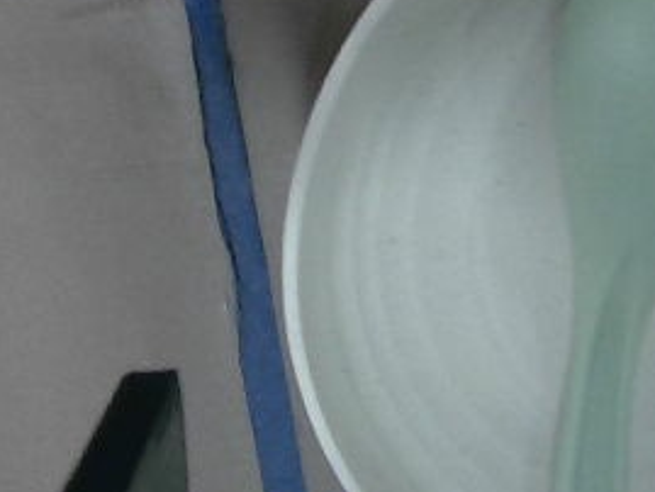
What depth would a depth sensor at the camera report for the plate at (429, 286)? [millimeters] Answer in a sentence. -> Looking through the camera, the plate at (429, 286) is about 256 mm away.
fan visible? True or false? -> false
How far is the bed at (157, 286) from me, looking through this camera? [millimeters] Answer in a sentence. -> I don't see any bed in this image.
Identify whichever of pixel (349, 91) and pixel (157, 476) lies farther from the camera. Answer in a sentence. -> Of the two, pixel (349, 91) and pixel (157, 476), the farther is pixel (349, 91).
